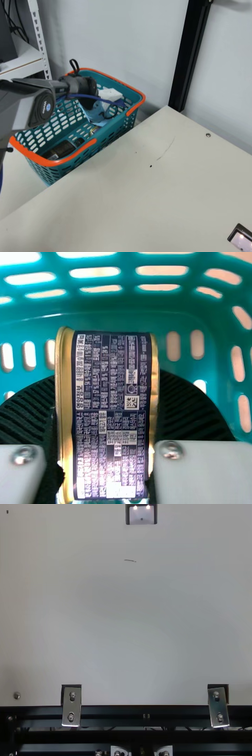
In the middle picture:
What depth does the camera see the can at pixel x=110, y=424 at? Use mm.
99 millimeters

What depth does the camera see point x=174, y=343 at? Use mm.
159 millimeters

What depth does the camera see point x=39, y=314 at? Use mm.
155 millimeters

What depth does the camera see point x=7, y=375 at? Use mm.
162 millimeters

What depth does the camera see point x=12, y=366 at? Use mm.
161 millimeters

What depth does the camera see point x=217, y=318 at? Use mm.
151 millimeters

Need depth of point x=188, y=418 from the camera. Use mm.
91 millimeters

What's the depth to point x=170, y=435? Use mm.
83 millimeters

